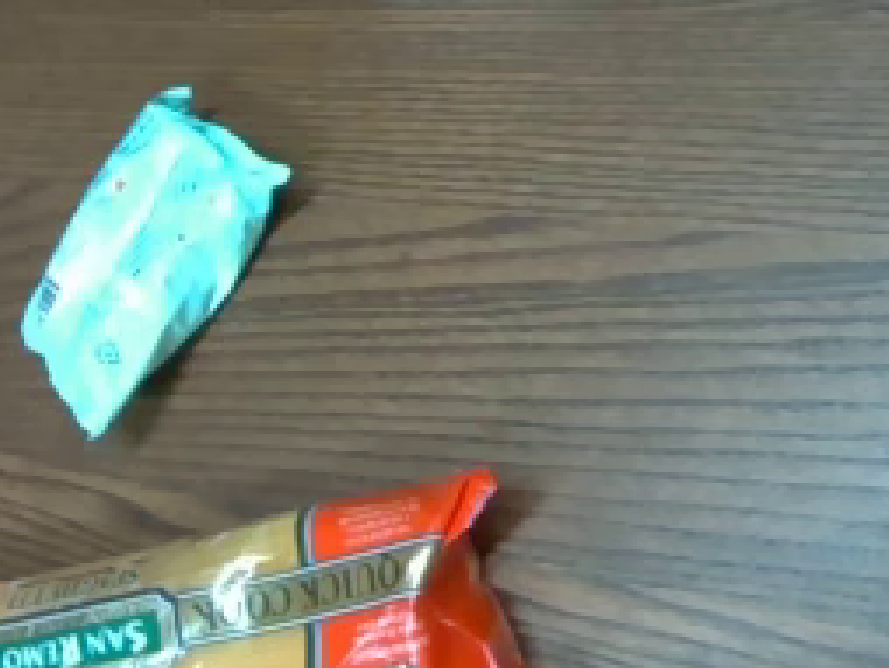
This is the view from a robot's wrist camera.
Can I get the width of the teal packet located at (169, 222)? Roughly 2.7 inches.
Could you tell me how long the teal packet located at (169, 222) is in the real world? Approximately 4.8 inches.
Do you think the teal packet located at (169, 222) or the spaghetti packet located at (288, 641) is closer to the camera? The spaghetti packet.
